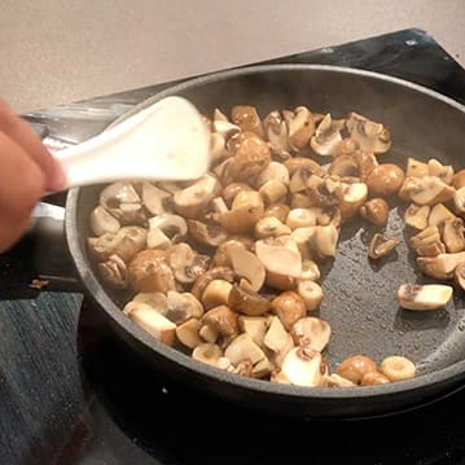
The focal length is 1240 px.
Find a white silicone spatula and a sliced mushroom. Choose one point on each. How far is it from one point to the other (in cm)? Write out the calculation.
White silicone spatula: at (143, 148), depth ~ 68.9 cm
Sliced mushroom: at (118, 244), depth ~ 70.7 cm
Gap in the image plane ~ 5.6 cm
Depth gap = 70.7 - 68.9 = 1.8 cm
Total distance = sqrt(gap in the image plane**2 + depth gap**2) = sqrt(5.6**2 + 1.8**2) = 5.9 cm
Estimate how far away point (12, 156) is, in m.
0.552
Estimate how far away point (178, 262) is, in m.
0.709
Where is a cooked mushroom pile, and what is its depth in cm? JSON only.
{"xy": [281, 241], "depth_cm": 72.3}
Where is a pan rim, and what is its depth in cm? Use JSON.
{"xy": [364, 390], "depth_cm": 60.9}
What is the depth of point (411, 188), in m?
0.775
